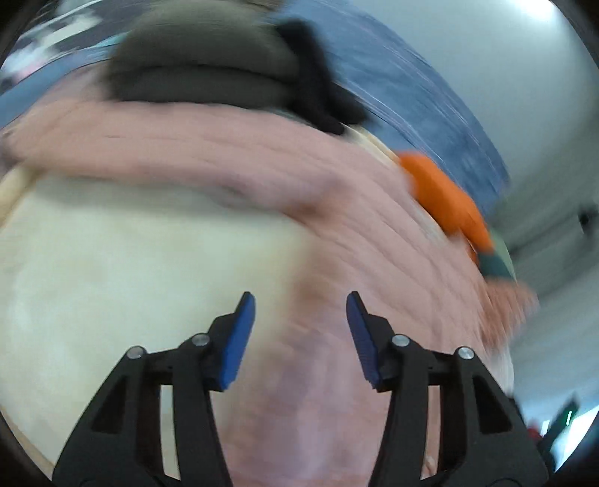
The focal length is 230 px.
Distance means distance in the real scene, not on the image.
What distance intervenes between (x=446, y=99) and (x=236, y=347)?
1252 millimetres

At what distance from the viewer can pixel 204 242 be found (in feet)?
0.467

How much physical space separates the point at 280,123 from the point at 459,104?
114.0 centimetres

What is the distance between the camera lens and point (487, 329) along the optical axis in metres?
0.308

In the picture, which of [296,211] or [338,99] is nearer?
[296,211]

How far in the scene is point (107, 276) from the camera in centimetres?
9.5

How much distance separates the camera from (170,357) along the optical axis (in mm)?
65

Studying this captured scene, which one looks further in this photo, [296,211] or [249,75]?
[249,75]

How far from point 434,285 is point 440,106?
100.4cm

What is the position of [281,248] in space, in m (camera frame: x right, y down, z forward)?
(-0.014, 0.008, 0.177)

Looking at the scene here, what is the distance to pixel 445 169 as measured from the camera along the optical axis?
3.039ft

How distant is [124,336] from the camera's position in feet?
0.283

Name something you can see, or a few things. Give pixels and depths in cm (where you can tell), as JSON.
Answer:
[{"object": "bed", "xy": [112, 270], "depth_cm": 9.8}, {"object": "pink jacket", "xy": [337, 232]}, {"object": "orange garment", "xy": [446, 199], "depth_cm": 42.2}]

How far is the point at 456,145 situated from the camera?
88.6 centimetres

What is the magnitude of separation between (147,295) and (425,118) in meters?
1.140

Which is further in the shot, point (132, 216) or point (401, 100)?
point (401, 100)

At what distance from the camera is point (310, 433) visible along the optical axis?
10.0cm

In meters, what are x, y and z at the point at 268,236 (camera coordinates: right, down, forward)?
(-0.024, -0.001, 0.176)
